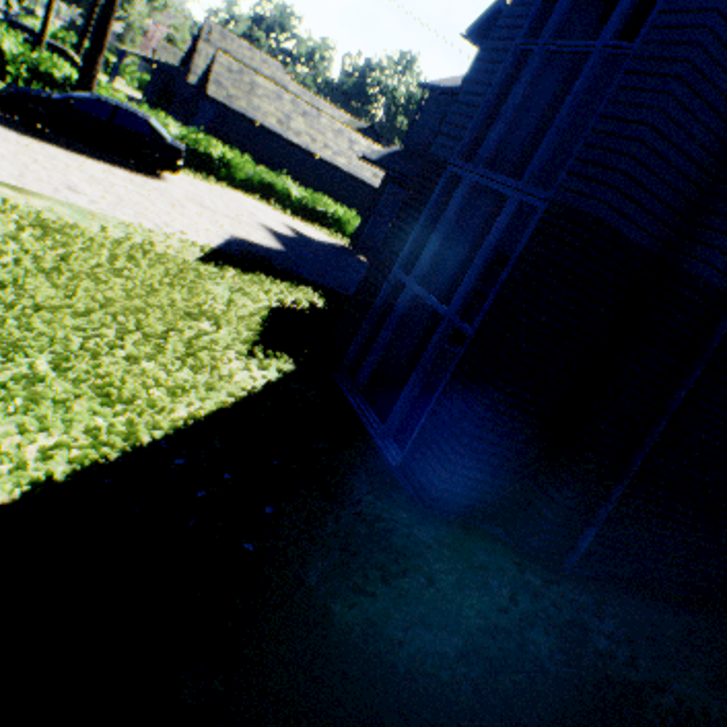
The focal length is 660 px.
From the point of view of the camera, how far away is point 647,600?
7701 mm

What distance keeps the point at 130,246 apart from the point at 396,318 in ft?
20.7

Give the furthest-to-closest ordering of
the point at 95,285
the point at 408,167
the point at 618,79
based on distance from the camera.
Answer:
the point at 408,167 → the point at 95,285 → the point at 618,79

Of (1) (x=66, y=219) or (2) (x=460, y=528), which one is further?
(1) (x=66, y=219)

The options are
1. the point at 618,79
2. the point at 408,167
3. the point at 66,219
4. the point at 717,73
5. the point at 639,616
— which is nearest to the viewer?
the point at 717,73

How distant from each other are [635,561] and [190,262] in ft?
32.7

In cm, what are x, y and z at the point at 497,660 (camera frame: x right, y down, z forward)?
(108, 235, 523)

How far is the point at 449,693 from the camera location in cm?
486

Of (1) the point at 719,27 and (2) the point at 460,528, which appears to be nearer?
(1) the point at 719,27

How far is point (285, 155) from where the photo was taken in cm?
3602

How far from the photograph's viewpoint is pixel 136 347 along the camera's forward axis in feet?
28.4

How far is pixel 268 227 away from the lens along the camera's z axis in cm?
2026

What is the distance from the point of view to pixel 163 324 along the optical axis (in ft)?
32.0

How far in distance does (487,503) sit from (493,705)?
2.74 metres

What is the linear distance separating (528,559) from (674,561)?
8.36 feet

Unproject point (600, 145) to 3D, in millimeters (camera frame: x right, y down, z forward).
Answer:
(2464, -2264, 6552)

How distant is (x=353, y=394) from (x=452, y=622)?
4.33 metres

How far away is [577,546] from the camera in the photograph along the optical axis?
732 cm

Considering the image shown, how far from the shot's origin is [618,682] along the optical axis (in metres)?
5.61

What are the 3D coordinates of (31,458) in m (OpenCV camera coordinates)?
(-2.70, 0.77, 5.77)

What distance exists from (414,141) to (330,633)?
22.5m

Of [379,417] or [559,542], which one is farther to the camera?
[379,417]

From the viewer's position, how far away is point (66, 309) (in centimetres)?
867
